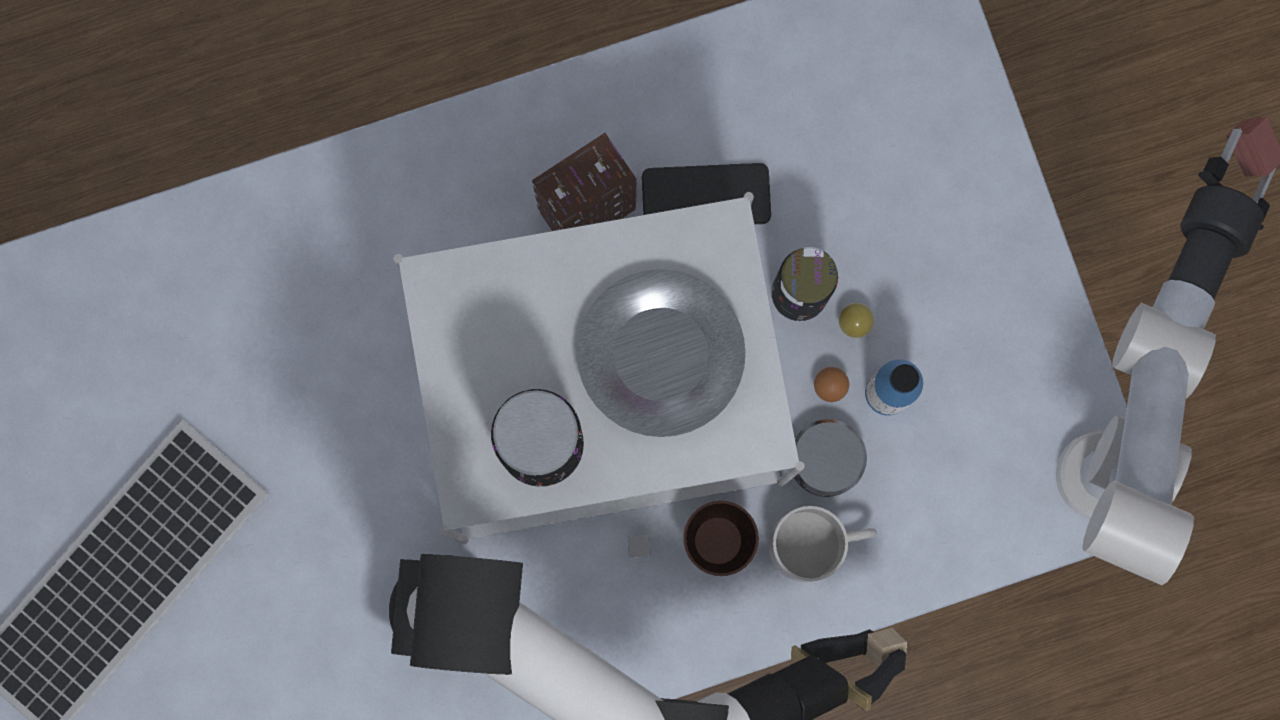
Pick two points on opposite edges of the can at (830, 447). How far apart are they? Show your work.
Actual size: about 8.5 cm
Opposite edges: (829, 496), (831, 419)
Size in pixels = sqrt((831 - 829)^2 + (496 - 419)^2) = 77 px
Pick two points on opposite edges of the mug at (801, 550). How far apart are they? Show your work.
Actual size: about 8.8 cm
Opposite edges: (779, 571), (837, 518)
Size in pixels = sqrt((837 - 779)^2 + (571 - 518)^2) = 79 px
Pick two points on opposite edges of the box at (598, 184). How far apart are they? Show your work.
Actual size: about 11.0 cm
Opposite edges: (545, 219), (627, 166)
Size in pixels = sqrt((627 - 545)^2 + (219 - 166)^2) = 98 px
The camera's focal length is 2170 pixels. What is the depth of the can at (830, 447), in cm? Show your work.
Distance from the camera = focal length * actual size / size in pixels = 2170 * 8.5 / 77 = 239.5 cm
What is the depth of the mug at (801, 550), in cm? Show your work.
Distance from the camera = focal length * actual size / size in pixels = 2170 * 8.8 / 79 = 241.7 cm
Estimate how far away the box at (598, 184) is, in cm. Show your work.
Distance from the camera = focal length * actual size / size in pixels = 2170 * 11.0 / 98 = 243.6 cm
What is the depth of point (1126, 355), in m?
2.262
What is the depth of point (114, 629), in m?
2.395
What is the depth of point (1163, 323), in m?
2.261
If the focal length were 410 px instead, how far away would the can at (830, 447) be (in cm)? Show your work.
Distance from the camera = focal length * actual size / size in pixels = 410 * 8.5 / 77 = 45.3 cm
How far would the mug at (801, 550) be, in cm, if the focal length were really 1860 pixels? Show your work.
Distance from the camera = focal length * actual size / size in pixels = 1860 * 8.8 / 79 = 207.2 cm
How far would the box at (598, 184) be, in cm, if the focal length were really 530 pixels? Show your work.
Distance from the camera = focal length * actual size / size in pixels = 530 * 11.0 / 98 = 59.5 cm
